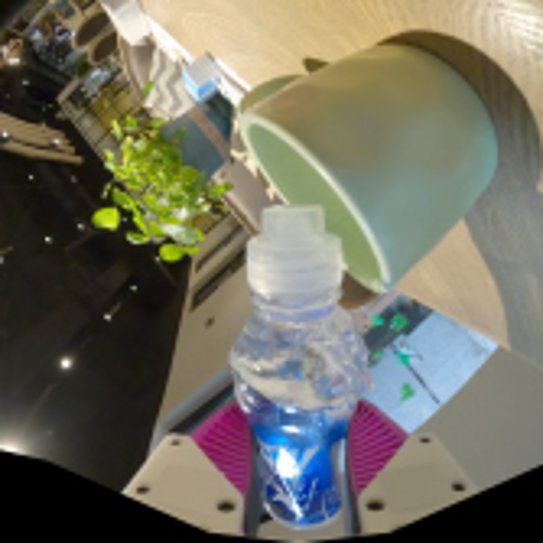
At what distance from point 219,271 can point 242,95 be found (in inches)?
172.59

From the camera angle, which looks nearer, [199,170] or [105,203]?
[199,170]

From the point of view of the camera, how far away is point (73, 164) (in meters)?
4.793

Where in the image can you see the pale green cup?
(382,144)

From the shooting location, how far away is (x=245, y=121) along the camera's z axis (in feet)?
0.344

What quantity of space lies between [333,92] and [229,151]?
0.427m

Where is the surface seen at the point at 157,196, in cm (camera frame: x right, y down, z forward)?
(-19.2, -12.5, 43.6)

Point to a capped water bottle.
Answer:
(294,378)

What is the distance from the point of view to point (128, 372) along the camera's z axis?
306.1 cm

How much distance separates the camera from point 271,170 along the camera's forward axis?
0.153 metres

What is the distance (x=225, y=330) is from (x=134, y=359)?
5.870 ft

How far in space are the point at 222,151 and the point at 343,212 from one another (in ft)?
1.210

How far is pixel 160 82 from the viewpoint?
41.83 inches

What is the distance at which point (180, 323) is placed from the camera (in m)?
3.949

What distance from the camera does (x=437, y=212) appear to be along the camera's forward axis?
0.086 metres

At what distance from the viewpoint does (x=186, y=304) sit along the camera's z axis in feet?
14.629

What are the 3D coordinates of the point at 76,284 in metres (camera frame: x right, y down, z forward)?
(-2.688, 0.138, 3.189)

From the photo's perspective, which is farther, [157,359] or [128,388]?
[157,359]

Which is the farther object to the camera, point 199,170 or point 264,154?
point 199,170
